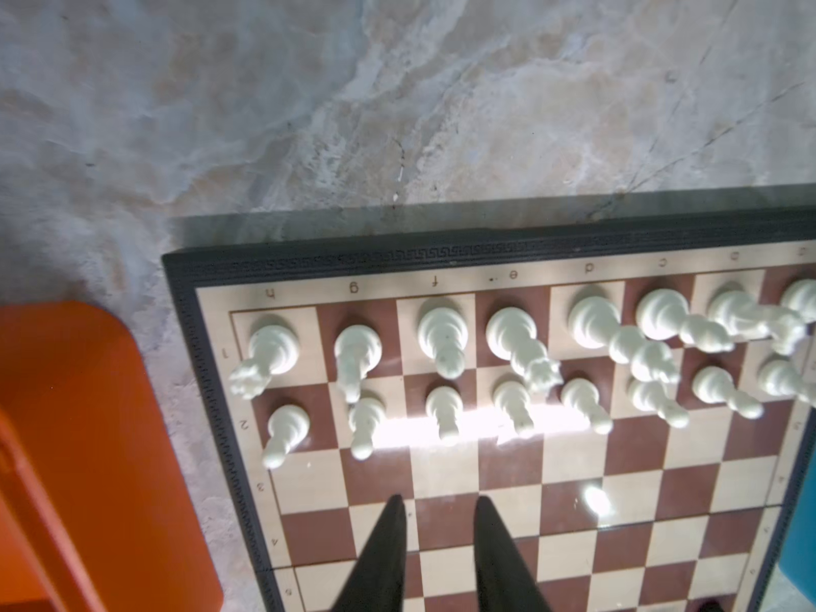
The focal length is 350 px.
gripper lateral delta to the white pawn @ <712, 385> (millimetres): right: 121
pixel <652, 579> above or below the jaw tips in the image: below
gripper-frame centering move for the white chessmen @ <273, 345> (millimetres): left: 59, up: 22
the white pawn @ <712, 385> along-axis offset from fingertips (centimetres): 5.9
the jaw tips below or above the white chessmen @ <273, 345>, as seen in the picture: below
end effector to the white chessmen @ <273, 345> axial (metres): 0.048
